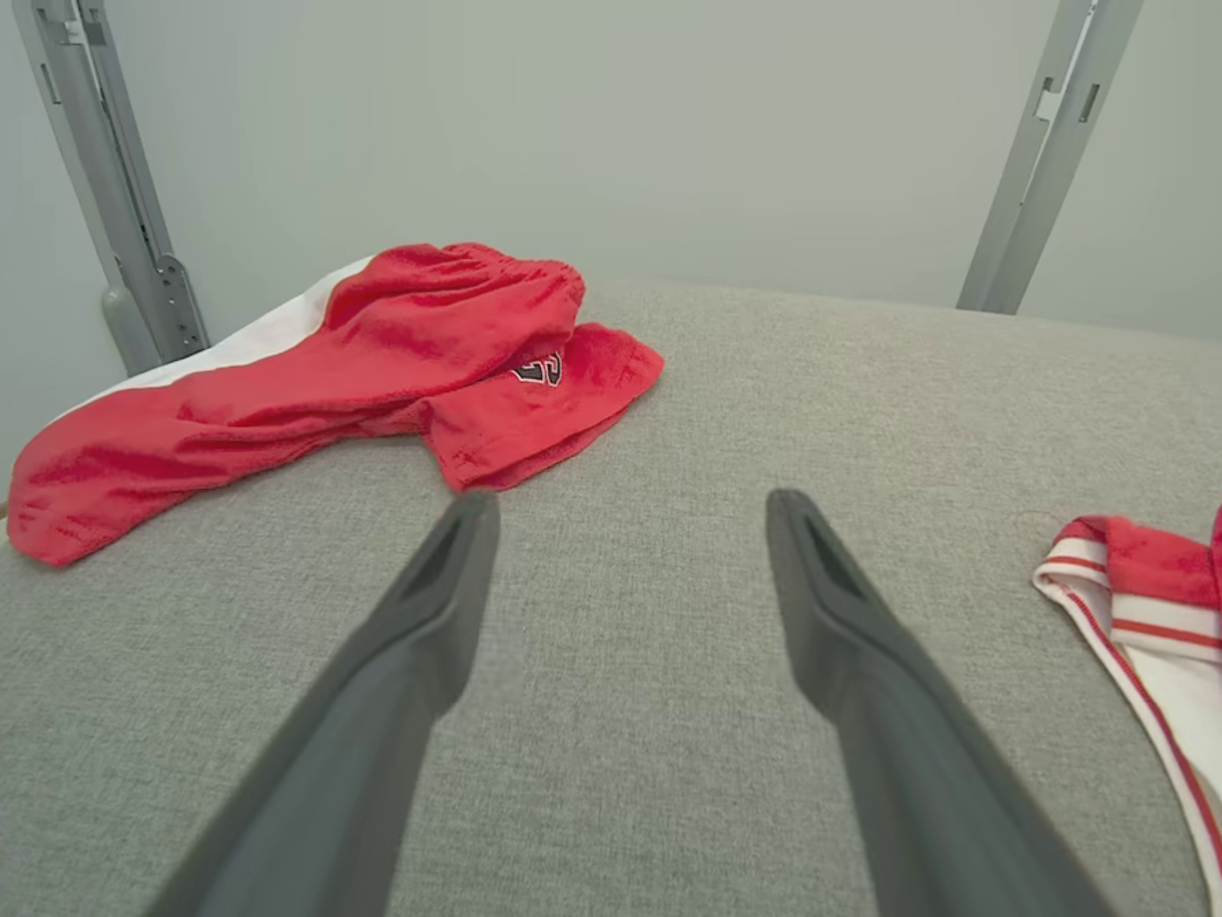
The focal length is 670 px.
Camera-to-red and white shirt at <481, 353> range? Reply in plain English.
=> Around 0.300 m.
